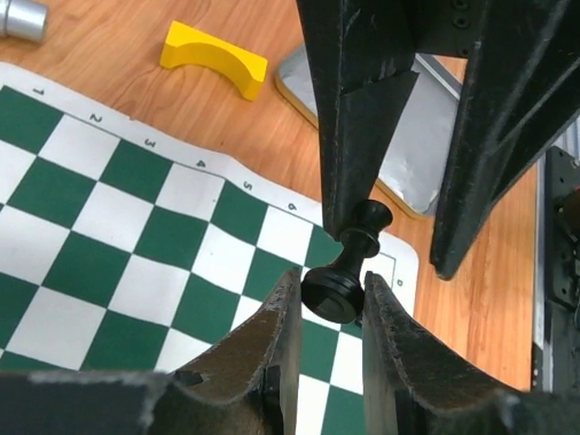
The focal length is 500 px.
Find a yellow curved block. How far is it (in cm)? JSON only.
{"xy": [193, 47], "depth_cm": 36.9}
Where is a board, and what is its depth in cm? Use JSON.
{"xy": [68, 242], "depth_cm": 28.9}
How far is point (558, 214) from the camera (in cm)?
51.6
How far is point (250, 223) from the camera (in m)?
0.35
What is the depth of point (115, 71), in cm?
35.1
